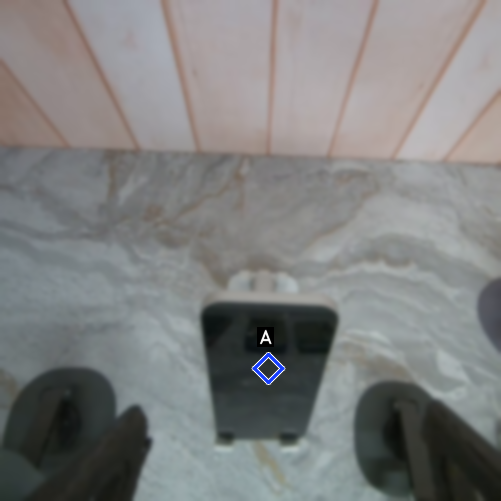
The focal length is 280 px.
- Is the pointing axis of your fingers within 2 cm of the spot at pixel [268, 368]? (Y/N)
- N.
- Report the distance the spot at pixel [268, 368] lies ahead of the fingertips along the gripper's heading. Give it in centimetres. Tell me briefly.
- 6 cm in the pointing direction.
